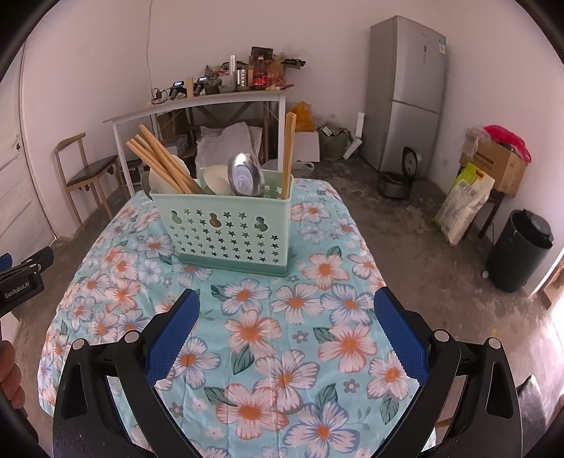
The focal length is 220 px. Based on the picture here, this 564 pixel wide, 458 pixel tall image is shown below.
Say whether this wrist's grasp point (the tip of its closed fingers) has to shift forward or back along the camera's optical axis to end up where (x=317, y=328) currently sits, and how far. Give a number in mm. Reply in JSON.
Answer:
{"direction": "forward", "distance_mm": 116}

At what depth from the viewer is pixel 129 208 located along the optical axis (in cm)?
44.6

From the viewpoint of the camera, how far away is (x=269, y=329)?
0.243 m

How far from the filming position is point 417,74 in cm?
126.1

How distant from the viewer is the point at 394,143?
1705 millimetres

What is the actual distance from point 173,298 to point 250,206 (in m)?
0.173

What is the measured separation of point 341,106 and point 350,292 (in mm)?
2267

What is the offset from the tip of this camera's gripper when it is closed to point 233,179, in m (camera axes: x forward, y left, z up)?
(0.096, 0.061, 0.093)

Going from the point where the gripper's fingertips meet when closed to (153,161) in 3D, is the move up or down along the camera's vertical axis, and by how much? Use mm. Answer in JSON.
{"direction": "up", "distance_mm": 113}

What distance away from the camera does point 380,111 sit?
1683mm

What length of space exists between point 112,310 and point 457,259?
1.512 metres

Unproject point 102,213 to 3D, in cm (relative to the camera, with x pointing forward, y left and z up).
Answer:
(127.7, 151.0, 14.9)

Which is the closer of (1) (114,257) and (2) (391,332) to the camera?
(2) (391,332)

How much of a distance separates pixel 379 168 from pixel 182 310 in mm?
2133

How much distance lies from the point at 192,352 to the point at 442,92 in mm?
2488

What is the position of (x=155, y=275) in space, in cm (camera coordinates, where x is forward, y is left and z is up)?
(28.7, 20.6, -6.8)

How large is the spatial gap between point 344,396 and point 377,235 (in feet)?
3.699

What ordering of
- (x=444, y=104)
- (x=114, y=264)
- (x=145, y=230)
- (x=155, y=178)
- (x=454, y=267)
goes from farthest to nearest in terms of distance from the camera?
(x=444, y=104) → (x=454, y=267) → (x=145, y=230) → (x=114, y=264) → (x=155, y=178)

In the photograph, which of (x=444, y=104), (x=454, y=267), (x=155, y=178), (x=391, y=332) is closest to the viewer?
(x=391, y=332)

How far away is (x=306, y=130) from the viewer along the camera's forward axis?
6.158 feet

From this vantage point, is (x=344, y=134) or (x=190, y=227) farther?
(x=344, y=134)

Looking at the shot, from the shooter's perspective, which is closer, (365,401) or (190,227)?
(365,401)

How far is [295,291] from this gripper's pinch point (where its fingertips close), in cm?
16.5

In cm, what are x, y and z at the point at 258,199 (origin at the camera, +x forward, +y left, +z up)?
(22.5, 3.1, 3.4)

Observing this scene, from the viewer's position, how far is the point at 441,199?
1614 millimetres

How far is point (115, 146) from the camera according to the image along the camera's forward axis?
4.788 ft

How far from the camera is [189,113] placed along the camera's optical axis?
74.03 inches
